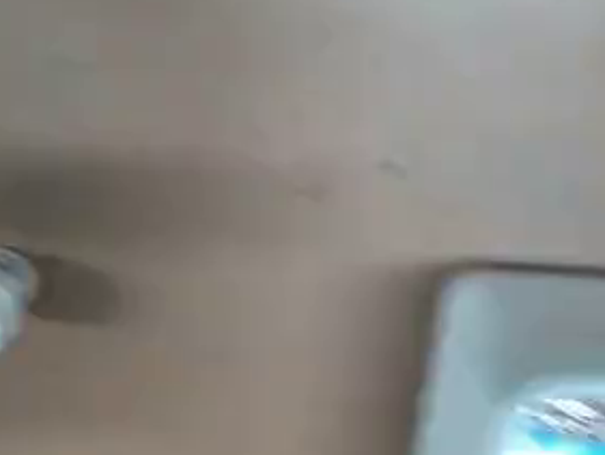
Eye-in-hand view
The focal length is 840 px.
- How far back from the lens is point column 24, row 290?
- about 36.4 cm
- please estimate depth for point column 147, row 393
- about 40.0 cm
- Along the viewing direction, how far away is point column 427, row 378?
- about 40.4 cm
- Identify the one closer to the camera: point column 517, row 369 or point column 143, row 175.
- point column 517, row 369
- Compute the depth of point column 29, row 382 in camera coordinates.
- about 39.4 cm
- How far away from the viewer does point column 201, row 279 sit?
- about 38.3 cm
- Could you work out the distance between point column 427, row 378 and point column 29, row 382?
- about 19.3 cm
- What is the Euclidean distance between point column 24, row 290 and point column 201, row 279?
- about 8.1 cm
